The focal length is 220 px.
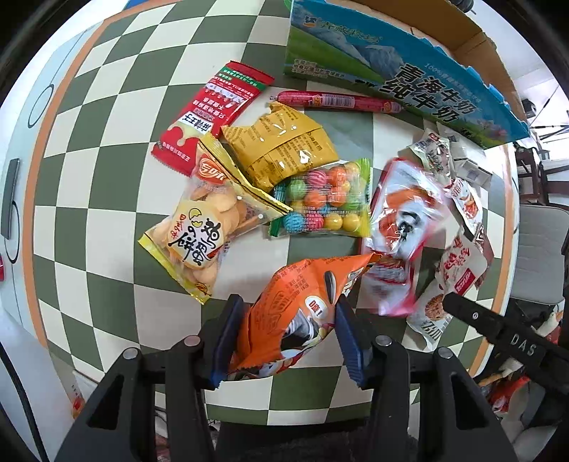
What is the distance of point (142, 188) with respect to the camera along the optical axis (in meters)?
0.186

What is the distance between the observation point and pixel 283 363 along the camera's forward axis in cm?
9.6

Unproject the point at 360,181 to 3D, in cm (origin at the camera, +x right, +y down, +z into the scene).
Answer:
(7.1, -5.8, 19.5)

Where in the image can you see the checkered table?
(107,149)

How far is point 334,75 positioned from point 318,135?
8.7 cm

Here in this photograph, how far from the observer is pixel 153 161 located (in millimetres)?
185

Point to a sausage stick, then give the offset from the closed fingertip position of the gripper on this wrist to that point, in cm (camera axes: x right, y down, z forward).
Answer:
(334,101), offset (5.2, -18.4, 6.3)

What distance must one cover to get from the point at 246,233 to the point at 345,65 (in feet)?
0.642

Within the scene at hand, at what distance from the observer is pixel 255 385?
21.4 cm

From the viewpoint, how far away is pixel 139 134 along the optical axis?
18.0 centimetres

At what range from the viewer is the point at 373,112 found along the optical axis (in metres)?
0.208

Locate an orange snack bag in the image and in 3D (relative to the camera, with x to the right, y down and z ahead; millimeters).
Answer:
[302,306], at (8, 30, 101)

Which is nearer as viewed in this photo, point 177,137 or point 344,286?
point 344,286

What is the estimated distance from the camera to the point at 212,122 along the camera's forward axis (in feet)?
0.597

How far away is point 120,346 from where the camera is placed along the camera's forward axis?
19.2 cm

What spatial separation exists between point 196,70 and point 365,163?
22.3cm

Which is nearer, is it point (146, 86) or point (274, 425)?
point (146, 86)

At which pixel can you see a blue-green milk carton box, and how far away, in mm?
(391, 71), 145 mm

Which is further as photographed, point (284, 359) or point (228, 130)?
point (228, 130)

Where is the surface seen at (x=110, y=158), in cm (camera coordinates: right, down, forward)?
(-20.4, -9.7, 17.7)

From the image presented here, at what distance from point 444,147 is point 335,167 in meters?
0.165
